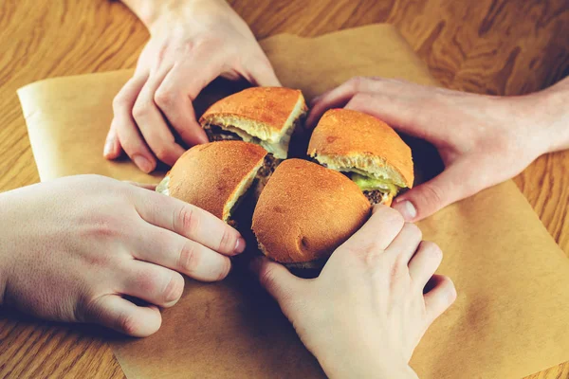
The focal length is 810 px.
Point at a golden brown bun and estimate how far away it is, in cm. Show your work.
Location: (307, 212)
Edges: (255, 234), (360, 190)
Apparent size = sqrt((360 - 255)^2 + (234 - 190)^2) = 114 px
Actual size: about 7.0 cm
Distance from the camera = focal length * actual size / apparent size = 810 * 7.0 / 114 = 49.7 cm
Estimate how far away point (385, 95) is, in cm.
60.3
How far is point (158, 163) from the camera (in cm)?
60.3
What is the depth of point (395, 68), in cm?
68.2
